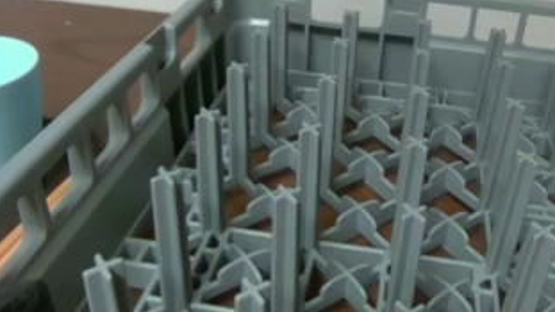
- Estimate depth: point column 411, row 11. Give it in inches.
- From the viewpoint of this photo, point column 411, row 11 is 17.7 in away.
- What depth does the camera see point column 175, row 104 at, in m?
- Point column 175, row 104 is at a depth of 0.390 m.
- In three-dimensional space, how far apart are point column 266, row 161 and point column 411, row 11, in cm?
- The distance from point column 266, row 161 to point column 411, row 11 is 17.0 cm.
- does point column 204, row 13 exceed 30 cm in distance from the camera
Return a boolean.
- True
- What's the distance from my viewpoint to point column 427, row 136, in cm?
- Point column 427, row 136 lies at roughly 43.8 cm from the camera.
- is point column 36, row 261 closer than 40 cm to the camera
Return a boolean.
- True
